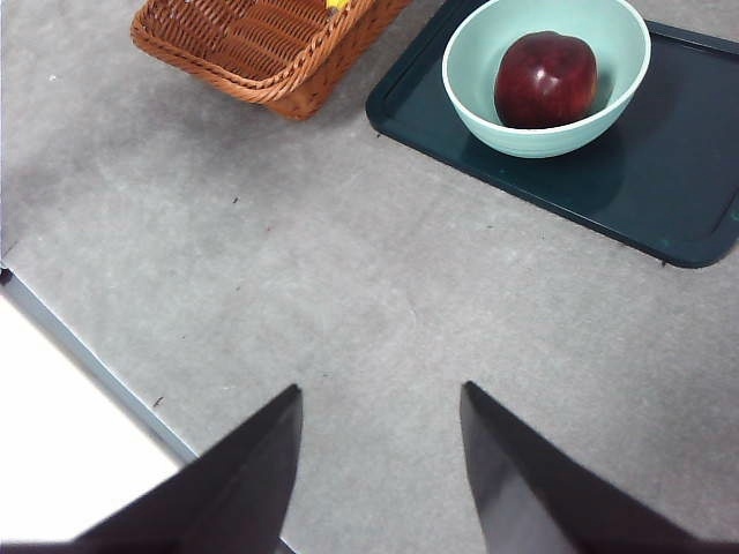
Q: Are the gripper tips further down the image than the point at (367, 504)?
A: no
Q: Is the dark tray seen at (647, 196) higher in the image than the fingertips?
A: yes
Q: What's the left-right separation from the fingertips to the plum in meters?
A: 0.098 m to the right
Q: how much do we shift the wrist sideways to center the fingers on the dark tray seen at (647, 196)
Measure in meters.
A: 0.163 m to the right
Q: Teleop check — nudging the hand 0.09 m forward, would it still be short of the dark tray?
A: yes
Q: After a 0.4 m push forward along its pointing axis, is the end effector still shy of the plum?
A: no
